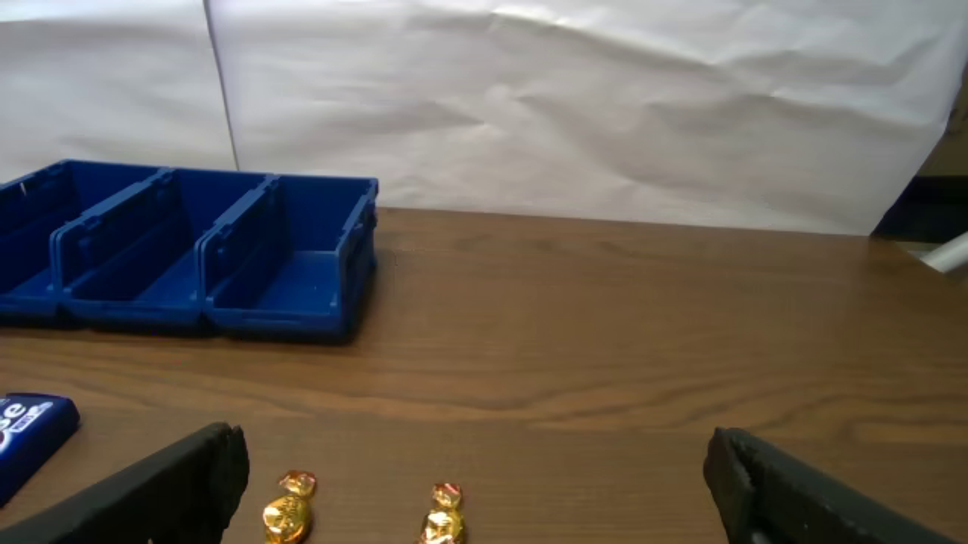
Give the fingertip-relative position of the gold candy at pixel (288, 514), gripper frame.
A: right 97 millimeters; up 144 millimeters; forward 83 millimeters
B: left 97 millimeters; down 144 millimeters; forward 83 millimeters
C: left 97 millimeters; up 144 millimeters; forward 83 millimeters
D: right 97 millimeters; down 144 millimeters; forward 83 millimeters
B
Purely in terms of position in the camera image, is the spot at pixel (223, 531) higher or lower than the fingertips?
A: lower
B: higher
A
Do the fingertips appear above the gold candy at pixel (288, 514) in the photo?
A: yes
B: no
A
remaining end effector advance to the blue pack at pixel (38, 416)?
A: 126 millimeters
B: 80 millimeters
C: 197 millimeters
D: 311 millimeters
A
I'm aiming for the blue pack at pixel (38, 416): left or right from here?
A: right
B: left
B
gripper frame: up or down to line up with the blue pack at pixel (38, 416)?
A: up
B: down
B
